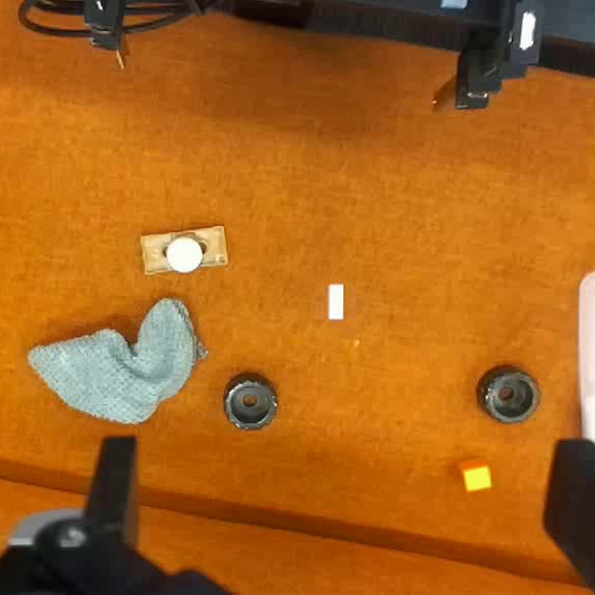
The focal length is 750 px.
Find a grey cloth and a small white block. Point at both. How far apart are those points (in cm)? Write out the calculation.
Grey cloth: pixel (125, 371), depth ≈ 79.6 cm
Small white block: pixel (336, 301), depth ≈ 82.8 cm
Gap across the image ≈ 24.1 cm
Depth gap = 82.8 − 79.6 = 3.2 cm
Total distance = √(gap across the image² + depth gap²) = √(24.1² + 3.2²) = 24.3 cm
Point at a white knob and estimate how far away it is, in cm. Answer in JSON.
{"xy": [184, 253], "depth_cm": 81.6}
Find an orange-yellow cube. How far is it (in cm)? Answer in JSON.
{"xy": [475, 476], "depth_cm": 83.4}
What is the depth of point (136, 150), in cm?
81.0
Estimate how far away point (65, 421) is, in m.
0.885
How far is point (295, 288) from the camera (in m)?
0.828
